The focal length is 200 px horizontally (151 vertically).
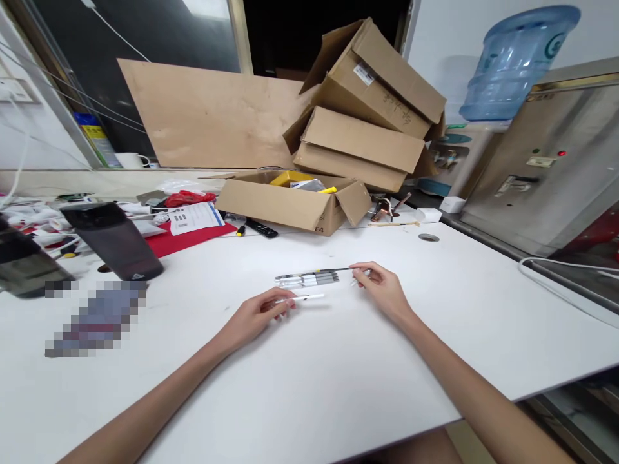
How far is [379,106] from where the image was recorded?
26.50 inches

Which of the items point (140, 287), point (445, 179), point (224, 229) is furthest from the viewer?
point (445, 179)

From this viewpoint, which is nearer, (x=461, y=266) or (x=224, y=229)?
(x=461, y=266)

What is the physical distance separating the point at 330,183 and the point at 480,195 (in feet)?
1.91

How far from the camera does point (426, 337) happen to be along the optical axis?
0.28m

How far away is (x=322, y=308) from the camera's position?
40.2cm

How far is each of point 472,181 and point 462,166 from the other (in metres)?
0.10

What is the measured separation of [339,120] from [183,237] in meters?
0.76

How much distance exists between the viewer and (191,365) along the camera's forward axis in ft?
0.91

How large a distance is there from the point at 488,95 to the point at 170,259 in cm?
139.4

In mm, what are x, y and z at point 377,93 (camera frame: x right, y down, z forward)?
(233, -624, 652)

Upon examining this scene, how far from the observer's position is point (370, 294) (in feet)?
1.15

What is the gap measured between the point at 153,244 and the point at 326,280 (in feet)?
1.76

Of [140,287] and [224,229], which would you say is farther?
[224,229]

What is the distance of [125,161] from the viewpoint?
105.5cm

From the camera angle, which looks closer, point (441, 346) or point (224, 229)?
point (441, 346)

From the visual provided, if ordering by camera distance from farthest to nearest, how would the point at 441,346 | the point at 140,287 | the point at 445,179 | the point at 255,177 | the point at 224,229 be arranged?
the point at 445,179 > the point at 255,177 > the point at 224,229 > the point at 140,287 > the point at 441,346

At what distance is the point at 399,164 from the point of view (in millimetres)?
737

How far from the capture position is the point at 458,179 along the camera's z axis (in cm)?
84.4

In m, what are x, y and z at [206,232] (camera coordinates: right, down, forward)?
(-0.325, 0.002, 0.696)

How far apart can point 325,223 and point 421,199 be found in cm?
62.7

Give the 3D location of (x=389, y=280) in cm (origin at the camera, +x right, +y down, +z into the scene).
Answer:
(14.3, 11.5, 34.6)

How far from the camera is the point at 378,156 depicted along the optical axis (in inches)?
29.07
